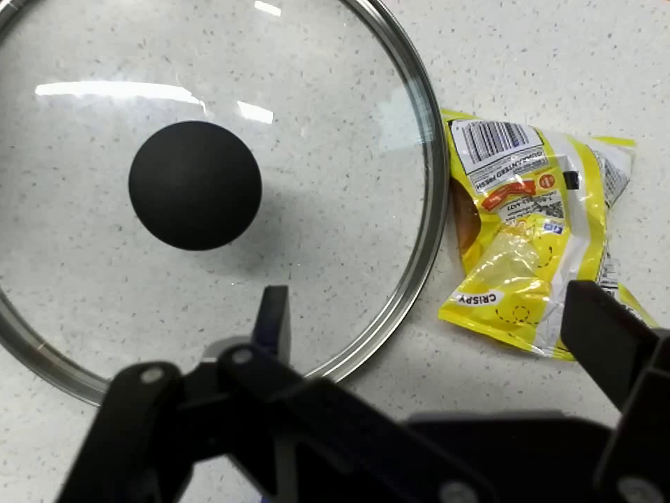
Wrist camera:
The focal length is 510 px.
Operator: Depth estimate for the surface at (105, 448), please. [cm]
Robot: Roughly 8.4 cm
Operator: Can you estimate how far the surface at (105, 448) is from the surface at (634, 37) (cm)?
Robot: Roughly 36.8 cm
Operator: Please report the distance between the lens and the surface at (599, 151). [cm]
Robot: Roughly 28.5 cm
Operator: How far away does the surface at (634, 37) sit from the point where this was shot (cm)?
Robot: Roughly 32.1 cm
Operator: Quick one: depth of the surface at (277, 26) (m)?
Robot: Roughly 0.286 m
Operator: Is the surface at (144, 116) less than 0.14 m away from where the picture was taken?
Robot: No
